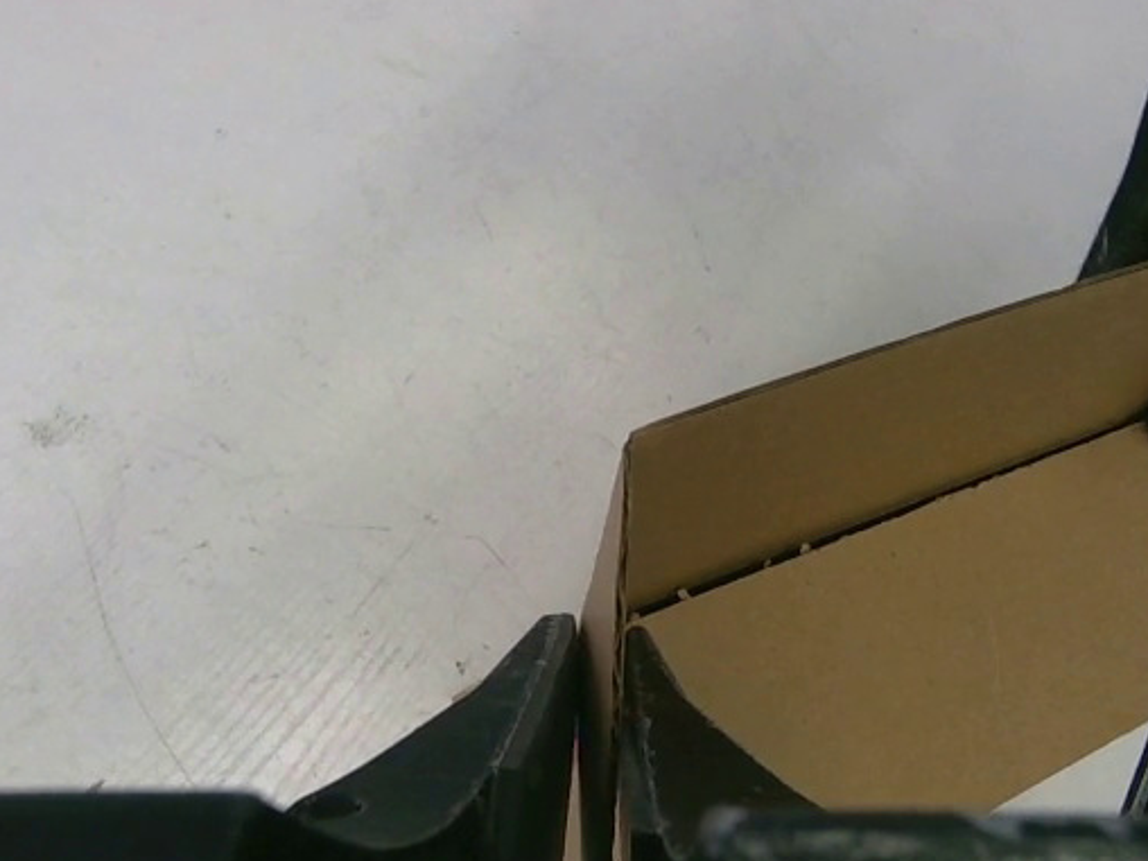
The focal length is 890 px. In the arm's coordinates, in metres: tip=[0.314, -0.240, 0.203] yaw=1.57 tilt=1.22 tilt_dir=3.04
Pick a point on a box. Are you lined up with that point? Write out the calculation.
Box: at (916, 563)
Going straight down, the gripper lands at: (593, 643)
Error right in the image ≈ 0.066 m
Error up in the image ≈ 0.021 m
Image right, in the arm's axes = (cos(yaw), sin(yaw)) = (cos(1.57), sin(1.57)) = (0.001, 1.000)
Image up, in the arm's axes = (-sin(yaw), cos(yaw)) = (-1.000, 0.001)
Move = error right × image right + error up × image up = 0.066 × (0.001, 1.000) + 0.021 × (-1.000, 0.001) = (-0.021, 0.066) m
Goal = tip + move = (0.314, -0.240) + (-0.021, 0.066) = (0.293, -0.174) m
Length of the move = √((-0.021)² + 0.066²) = 0.069 m
Lined up (within 0.02 m)? 0.069 ≥ 0.02, so no
